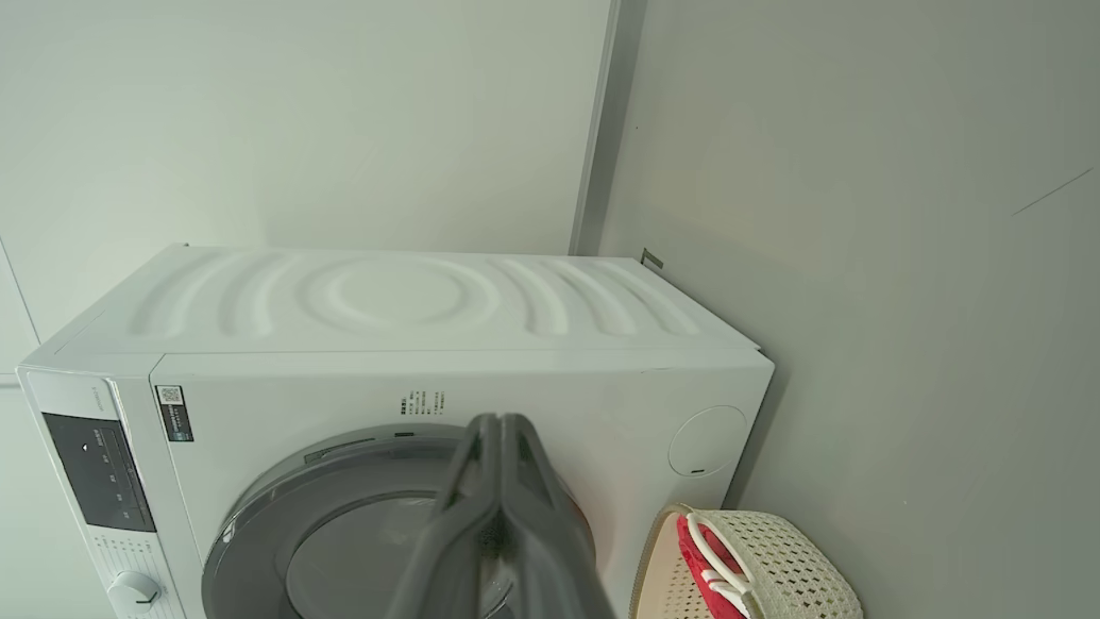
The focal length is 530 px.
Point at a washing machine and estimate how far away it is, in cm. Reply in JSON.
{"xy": [261, 389], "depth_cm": 48.6}
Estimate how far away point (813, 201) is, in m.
0.566
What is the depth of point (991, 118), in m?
0.401
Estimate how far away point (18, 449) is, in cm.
101.6
